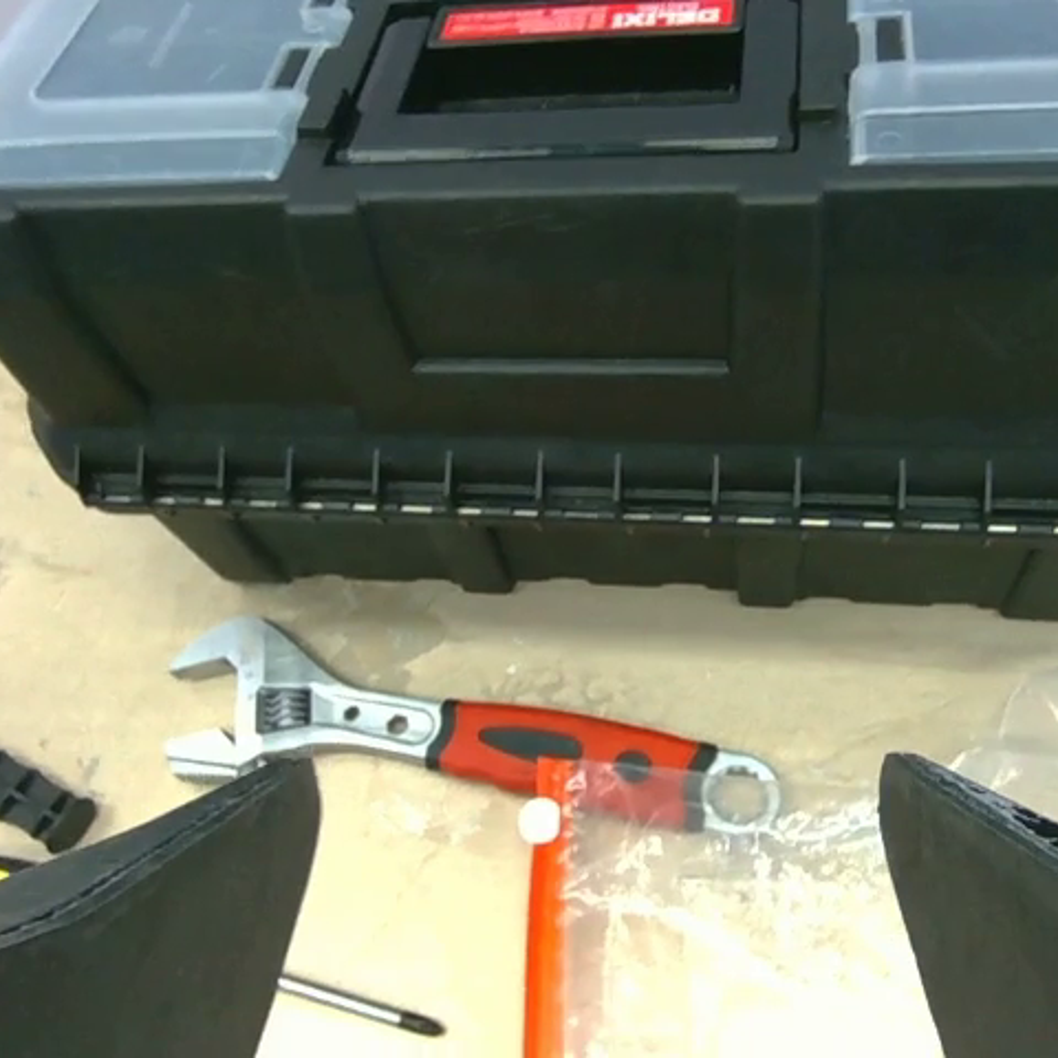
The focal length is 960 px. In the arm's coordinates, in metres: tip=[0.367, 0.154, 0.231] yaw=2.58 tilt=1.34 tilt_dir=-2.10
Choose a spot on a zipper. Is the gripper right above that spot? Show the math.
Zipper: pixel (547, 959)
Where the gripper would land: (685, 1003)
Offset right in the image ≈ -0.045 m
Offset up in the image ≈ 0.011 m
Image right, in the arm's axes = (cos(yaw), sin(yaw)) = (cos(2.58), sin(2.58)) = (-0.846, 0.533)
Image up, in the arm's axes = (-sin(yaw), cos(yaw)) = (-0.533, -0.846)
Move = offset right · image right + offset up · image up = -0.045 · (-0.846, 0.533) + 0.011 · (-0.533, -0.846) = (0.032, -0.033) m
New position = tip + move = (0.367, 0.154) + (0.032, -0.033) = (0.399, 0.121) m
Distance to move = √(0.032² + (-0.033)²) = 0.046 m
Lined up (within 0.02 m)? 0.046 ≥ 0.02, so no
